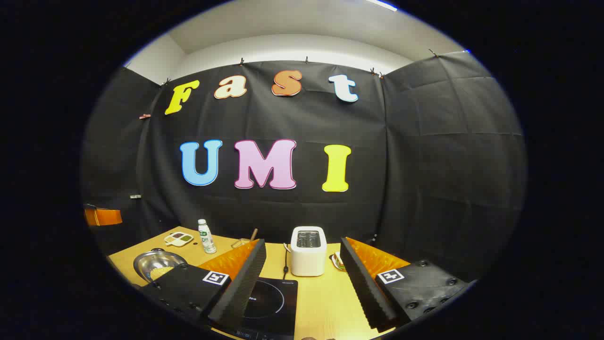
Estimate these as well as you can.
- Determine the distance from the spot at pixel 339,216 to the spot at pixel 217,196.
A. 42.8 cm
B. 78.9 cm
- B.
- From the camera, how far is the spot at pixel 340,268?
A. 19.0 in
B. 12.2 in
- A.
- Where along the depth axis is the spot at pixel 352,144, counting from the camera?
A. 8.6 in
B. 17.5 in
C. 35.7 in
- C.
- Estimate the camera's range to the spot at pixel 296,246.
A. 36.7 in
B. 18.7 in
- B.
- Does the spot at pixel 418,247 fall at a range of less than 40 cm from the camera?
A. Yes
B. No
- B.
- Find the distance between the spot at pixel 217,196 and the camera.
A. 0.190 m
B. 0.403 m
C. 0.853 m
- C.
